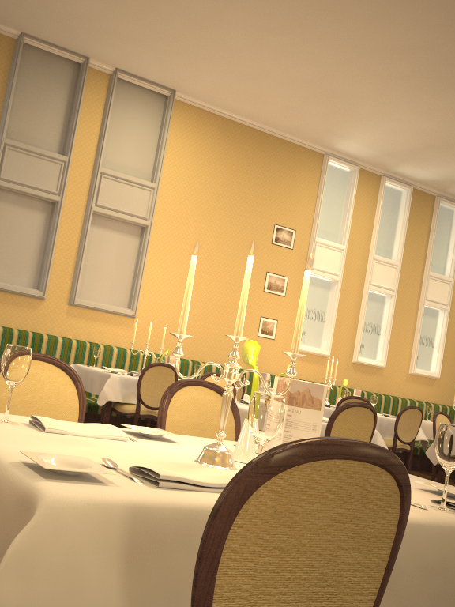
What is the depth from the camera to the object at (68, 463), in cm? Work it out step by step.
Opposite edges: (21, 451), (106, 470)
Real size across the line of sight ~ 18.2 cm
Apparent size = sqrt((106 - 21)**2 + (470 - 451)**2) = 87 px
Focal length ~ 700 px
Distance from the camera = focal length * real size / apparent size = 700 * 18.2 / 87 = 146.4 cm
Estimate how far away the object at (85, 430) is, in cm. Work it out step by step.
Opposite edges: (30, 422), (126, 434)
Real size across the line of sight ~ 29.0 cm
Apparent size = sqrt((126 - 30)**2 + (434 - 422)**2) = 97 px
Distance from the camera = focal length * real size / apparent size = 700 * 29.0 / 97 = 209.3 cm
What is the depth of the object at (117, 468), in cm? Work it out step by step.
Opposite edges: (102, 460), (142, 482)
Real size across the line of sight ~ 10.3 cm
Apparent size = sqrt((142 - 102)**2 + (482 - 460)**2) = 46 px
Distance from the camera = focal length * real size / apparent size = 700 * 10.3 / 46 = 156.7 cm
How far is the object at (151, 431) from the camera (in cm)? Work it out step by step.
Opposite edges: (121, 428), (176, 435)
Real size across the line of sight ~ 18.4 cm
Apparent size = sqrt((176 - 121)**2 + (435 - 428)**2) = 55 px
Distance from the camera = focal length * real size / apparent size = 700 * 18.4 / 55 = 234.2 cm
